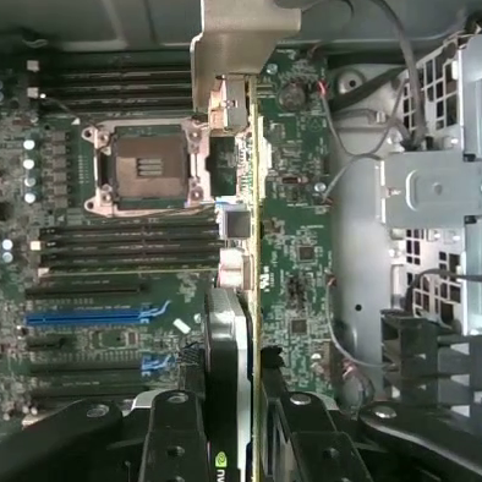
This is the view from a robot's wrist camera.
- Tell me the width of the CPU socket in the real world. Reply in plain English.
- The CPU socket has a width of 87 mm.
